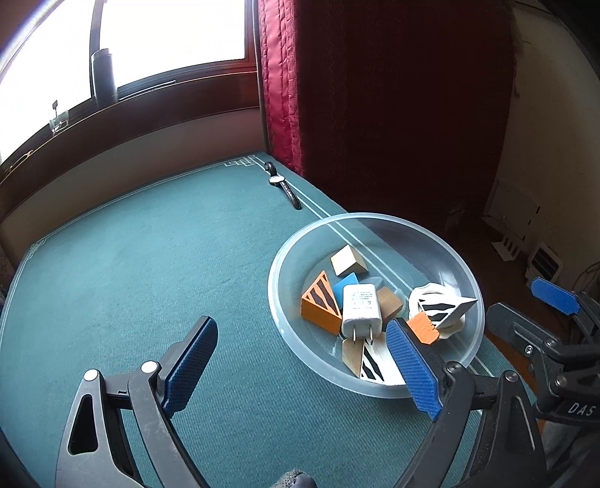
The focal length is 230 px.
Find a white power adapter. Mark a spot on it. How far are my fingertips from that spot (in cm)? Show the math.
Where the fingertips would meet: at (299, 313), depth ≈ 13.1 cm
White power adapter: at (361, 314), depth ≈ 16.4 cm
Forward = object depth - fingertip depth = 16.4 - 13.1 = 3.3 cm
Right of the fingertips ≈ 4.6 cm
Down from the fingertips ≈ 1.0 cm
Distance = √(forward² + right² + down²) = √(3.3² + 4.6² + 1.0²) = 5.7 cm
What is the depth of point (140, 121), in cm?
39.7
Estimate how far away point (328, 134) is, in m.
0.404
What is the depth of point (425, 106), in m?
0.458
